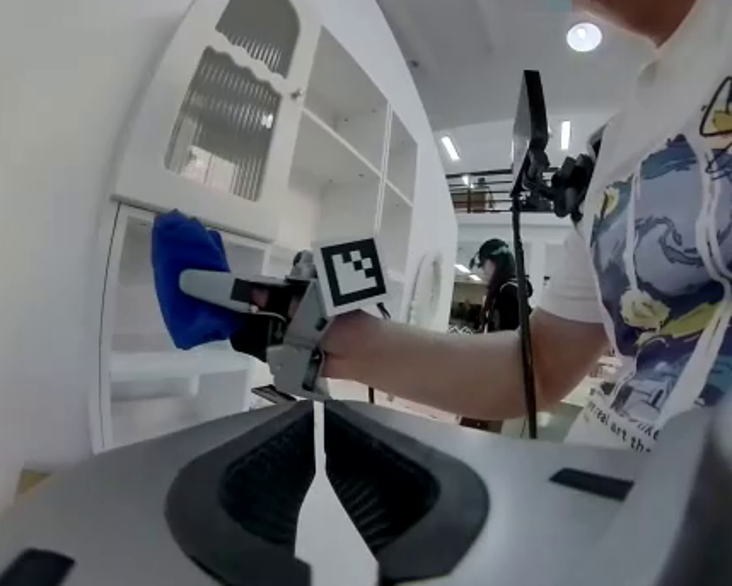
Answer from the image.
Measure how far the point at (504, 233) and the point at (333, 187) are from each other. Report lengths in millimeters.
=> About 4841 mm
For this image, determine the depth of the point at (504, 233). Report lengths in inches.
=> About 187.2 in
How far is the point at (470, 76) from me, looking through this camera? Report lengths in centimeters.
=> About 388.8 cm
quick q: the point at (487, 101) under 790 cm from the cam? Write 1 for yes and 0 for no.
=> 1
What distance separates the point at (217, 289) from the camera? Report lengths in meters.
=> About 0.201 m
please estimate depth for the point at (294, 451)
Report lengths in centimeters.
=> About 8.8 cm
